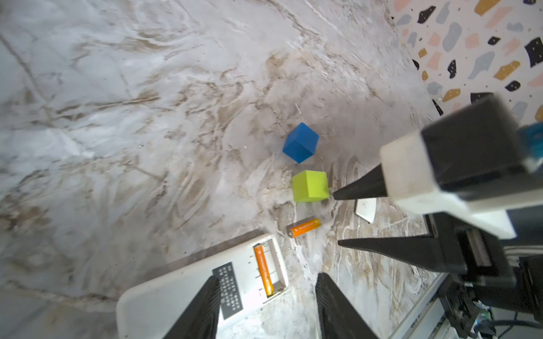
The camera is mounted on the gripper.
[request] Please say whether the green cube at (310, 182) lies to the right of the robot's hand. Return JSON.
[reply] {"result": true}
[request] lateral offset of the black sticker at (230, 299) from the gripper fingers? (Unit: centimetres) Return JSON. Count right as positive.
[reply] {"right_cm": -2.9}
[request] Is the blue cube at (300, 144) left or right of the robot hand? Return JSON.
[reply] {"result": "right"}
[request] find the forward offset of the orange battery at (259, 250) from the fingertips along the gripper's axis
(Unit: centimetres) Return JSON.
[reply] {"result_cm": 7.2}
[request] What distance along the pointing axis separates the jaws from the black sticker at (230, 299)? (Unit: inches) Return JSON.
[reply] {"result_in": 1.5}
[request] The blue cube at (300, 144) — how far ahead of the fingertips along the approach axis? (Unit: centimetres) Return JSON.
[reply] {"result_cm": 15.5}
